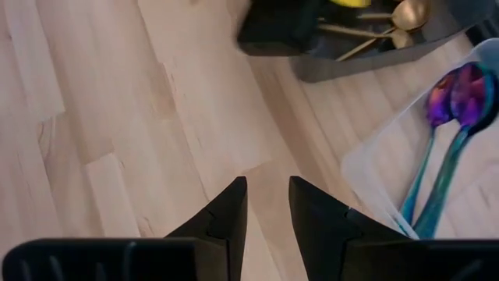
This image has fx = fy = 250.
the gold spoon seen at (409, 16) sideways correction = Right 19.6 cm
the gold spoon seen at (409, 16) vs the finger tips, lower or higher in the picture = Higher
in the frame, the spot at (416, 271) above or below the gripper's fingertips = Below
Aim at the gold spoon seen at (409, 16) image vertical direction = Up
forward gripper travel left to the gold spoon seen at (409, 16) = 25.9 cm
